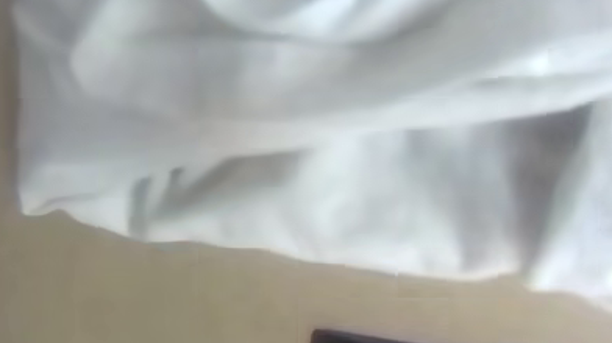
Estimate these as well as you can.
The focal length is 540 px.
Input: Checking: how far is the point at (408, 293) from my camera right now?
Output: 172 millimetres
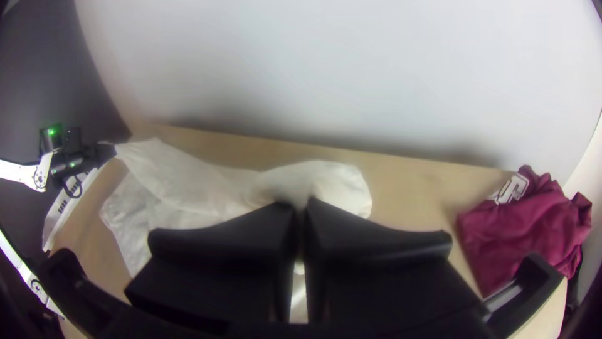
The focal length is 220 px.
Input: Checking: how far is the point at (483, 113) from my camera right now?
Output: 328 millimetres
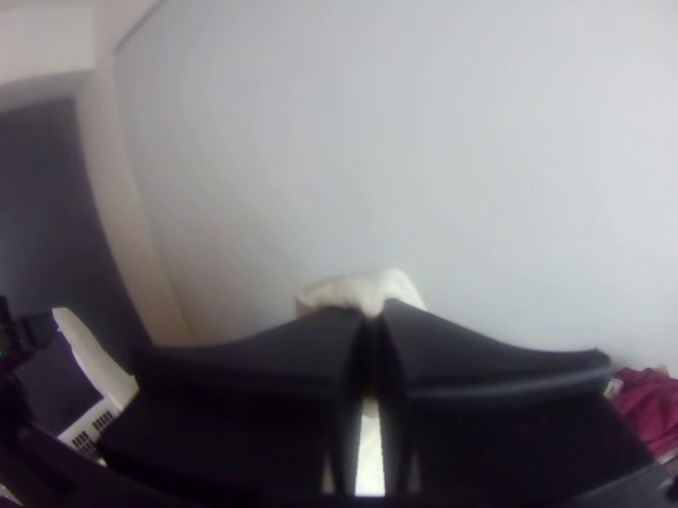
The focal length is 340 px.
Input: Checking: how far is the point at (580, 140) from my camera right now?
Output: 462 millimetres
